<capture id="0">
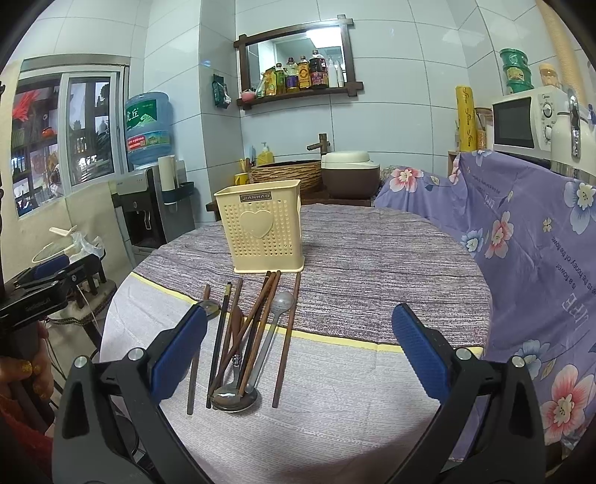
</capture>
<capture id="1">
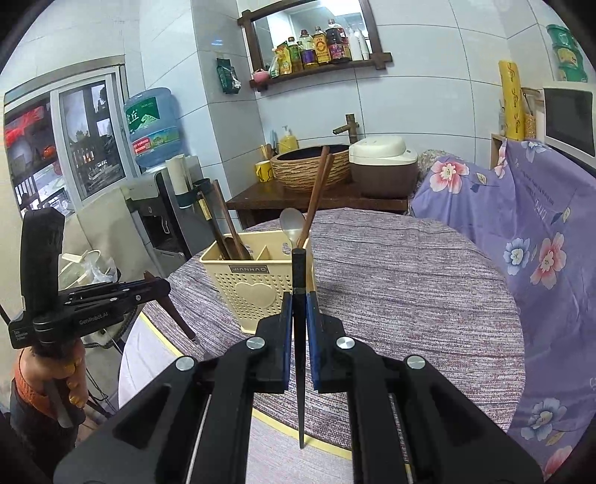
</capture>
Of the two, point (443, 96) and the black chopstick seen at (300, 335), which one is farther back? point (443, 96)
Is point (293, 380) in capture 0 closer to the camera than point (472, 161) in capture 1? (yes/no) Yes.
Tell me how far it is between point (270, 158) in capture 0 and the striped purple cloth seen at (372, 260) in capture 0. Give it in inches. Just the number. 44.1
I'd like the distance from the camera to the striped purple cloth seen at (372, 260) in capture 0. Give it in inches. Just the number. 16.3
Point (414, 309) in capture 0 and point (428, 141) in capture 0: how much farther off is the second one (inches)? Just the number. 31.5
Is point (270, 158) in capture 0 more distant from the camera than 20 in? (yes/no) Yes.
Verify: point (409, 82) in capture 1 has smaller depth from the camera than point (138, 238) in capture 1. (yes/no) Yes.
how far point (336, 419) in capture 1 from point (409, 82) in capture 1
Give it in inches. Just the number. 48.8
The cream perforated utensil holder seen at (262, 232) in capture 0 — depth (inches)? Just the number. 15.1
